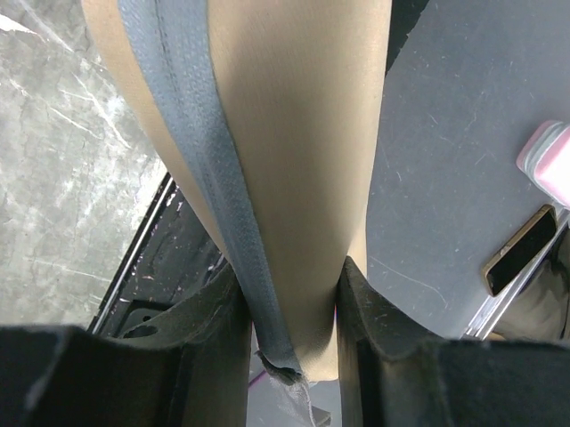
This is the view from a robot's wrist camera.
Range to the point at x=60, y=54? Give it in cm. I'd estimate 23.8 centimeters.
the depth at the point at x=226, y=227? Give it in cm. The depth is 8.1 centimeters.
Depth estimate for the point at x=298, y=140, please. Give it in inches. It's roughly 2.8 inches from the lens.
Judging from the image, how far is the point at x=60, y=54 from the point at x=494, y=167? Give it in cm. ~43.9 centimeters
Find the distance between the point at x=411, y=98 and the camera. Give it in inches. About 13.8 inches from the camera.
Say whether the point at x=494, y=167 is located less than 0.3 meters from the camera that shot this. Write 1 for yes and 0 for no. 0
